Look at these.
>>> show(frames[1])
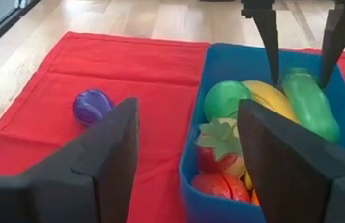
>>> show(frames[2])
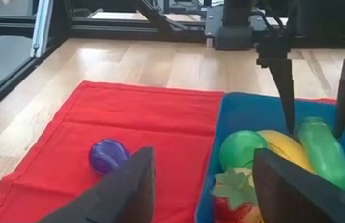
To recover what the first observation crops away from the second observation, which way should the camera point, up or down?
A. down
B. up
B
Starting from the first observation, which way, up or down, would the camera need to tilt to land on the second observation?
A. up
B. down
A
